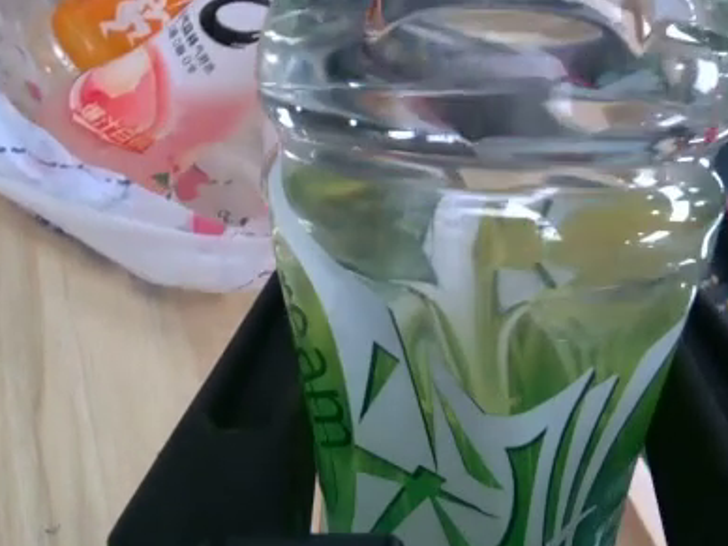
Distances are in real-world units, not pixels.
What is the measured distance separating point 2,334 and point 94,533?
87mm

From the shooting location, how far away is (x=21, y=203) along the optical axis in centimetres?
29.4

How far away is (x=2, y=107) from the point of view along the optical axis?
29.3cm

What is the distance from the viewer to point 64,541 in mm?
239

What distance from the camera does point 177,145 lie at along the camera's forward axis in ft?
1.039

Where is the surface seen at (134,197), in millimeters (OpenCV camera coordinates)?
(-106, -35, 303)

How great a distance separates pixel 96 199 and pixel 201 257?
62 millimetres

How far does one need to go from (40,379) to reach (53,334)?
26 millimetres

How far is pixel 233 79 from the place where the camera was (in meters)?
0.295

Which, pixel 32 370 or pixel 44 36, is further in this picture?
pixel 44 36

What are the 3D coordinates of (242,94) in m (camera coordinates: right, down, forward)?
(-0.057, -0.085, 0.302)

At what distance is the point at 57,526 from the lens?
0.239 meters

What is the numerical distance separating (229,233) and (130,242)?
51 mm

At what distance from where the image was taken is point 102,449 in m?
0.275

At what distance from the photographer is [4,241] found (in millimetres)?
290

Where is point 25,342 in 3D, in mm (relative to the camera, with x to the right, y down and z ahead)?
(-138, 29, 271)

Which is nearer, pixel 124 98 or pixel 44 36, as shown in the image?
pixel 124 98

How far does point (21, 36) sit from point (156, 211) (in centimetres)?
16.5

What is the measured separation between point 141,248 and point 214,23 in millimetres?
115

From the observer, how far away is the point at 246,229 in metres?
0.355

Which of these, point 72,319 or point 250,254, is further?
point 250,254
